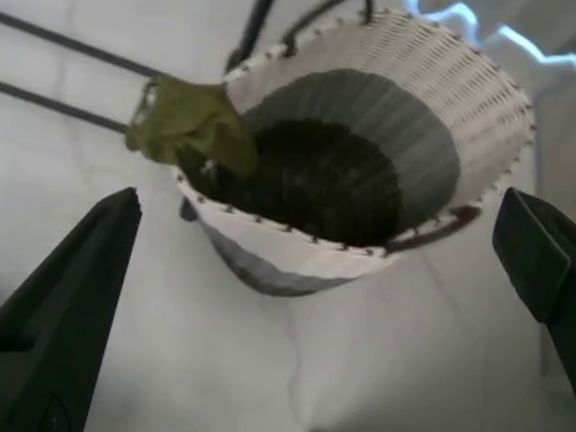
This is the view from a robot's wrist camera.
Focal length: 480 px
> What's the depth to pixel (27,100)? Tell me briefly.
The distance between the lens and pixel (27,100) is 91.7 cm.
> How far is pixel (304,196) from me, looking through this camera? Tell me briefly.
The distance from the camera to pixel (304,196) is 105.5 cm.
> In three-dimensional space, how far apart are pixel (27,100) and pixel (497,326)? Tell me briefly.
A string stretched from pixel (27,100) to pixel (497,326) would measure 114.6 cm.
